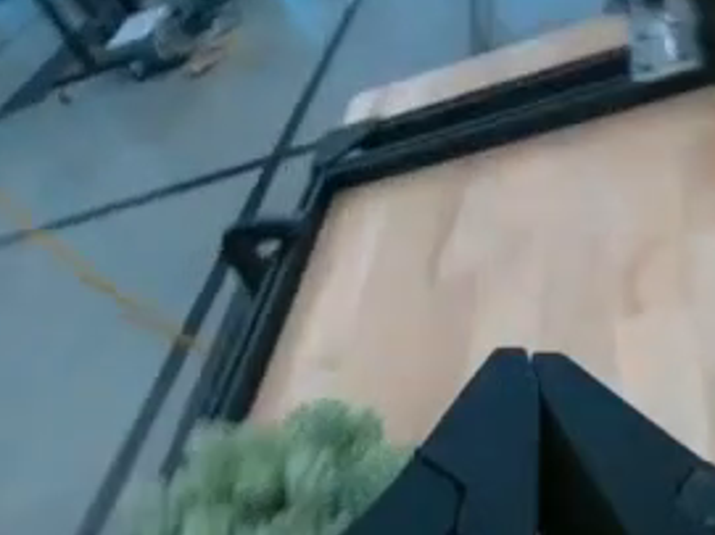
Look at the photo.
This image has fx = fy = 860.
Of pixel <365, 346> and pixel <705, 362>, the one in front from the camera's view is pixel <705, 362>.
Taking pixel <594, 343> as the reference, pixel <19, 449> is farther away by 179.0 centimeters.
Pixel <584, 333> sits 48.7 centimeters from the camera.
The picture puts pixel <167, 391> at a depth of 216.4 centimeters.
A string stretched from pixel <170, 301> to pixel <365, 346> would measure 198.4 centimeters.
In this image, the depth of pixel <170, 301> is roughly 248.8 centimeters.
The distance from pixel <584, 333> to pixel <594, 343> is 1.2 centimeters.
